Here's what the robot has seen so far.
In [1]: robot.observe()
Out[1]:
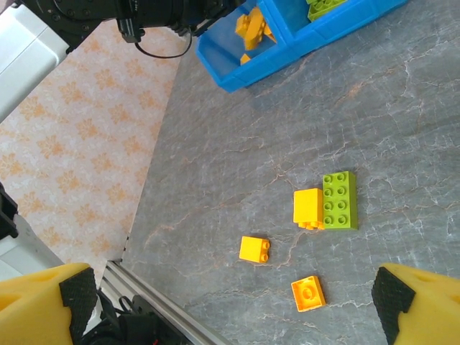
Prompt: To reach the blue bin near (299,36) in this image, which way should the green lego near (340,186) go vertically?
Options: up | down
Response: up

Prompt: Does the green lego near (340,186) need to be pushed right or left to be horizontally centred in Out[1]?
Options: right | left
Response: left

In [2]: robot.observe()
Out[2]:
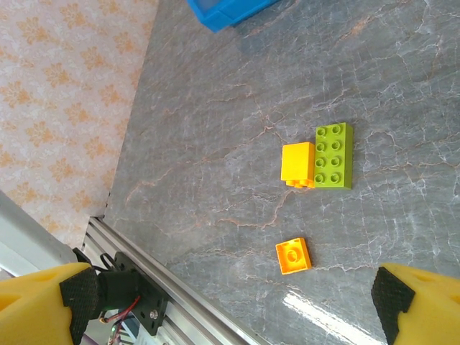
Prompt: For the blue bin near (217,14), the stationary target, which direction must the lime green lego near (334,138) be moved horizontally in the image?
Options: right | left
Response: left

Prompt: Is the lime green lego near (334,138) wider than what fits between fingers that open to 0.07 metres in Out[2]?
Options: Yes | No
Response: No

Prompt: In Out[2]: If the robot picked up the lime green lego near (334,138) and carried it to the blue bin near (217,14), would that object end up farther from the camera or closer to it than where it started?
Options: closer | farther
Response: farther

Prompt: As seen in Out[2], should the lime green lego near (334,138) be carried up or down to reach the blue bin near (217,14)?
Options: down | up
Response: up

